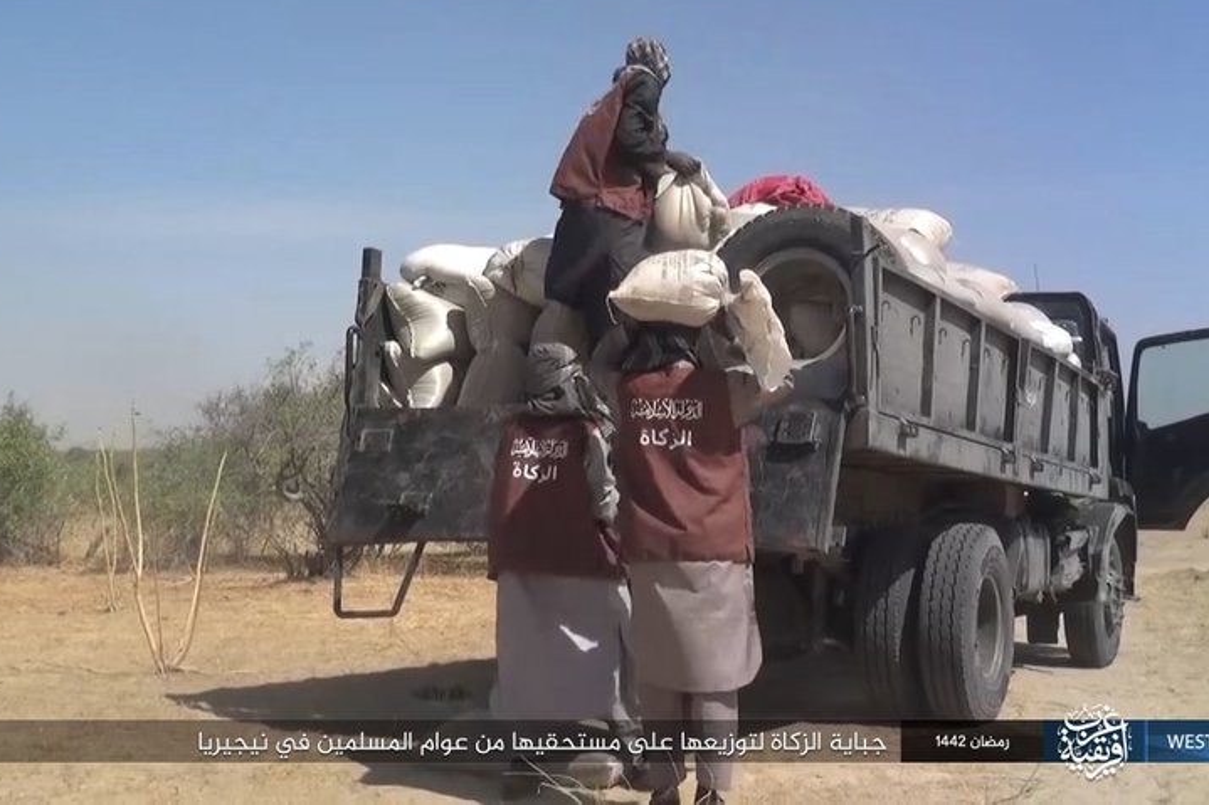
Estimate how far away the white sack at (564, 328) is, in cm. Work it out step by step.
Edge pixels: (530, 344), (591, 344)
True size ≈ 25.0 cm
Size in the image = 591 − 530 = 61 px
Focal length ≈ 1390 px
Depth = focal length × true size ÷ size in the image = 1390 × 25.0 ÷ 61 = 569.7 cm
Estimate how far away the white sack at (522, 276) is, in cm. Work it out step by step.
Edge pixels: (537, 236), (537, 307)
True size ≈ 30.2 cm
Size in the image = 307 − 236 = 71 px
Depth = focal length × true size ÷ size in the image = 1390 × 30.2 ÷ 71 = 591.2 cm
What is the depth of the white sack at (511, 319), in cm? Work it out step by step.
Edge pixels: (503, 290), (503, 346)
True size ≈ 24.5 cm
Size in the image = 346 − 290 = 56 px
Depth = focal length × true size ÷ size in the image = 1390 × 24.5 ÷ 56 = 608.1 cm
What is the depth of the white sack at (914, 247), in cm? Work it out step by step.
Edge pixels: (886, 227), (941, 272)
True size ≈ 35.4 cm
Size in the image = √((941 − 886)² + (272 − 227)²) = 71 px
Depth = focal length × true size ÷ size in the image = 1390 × 35.4 ÷ 71 = 693.0 cm
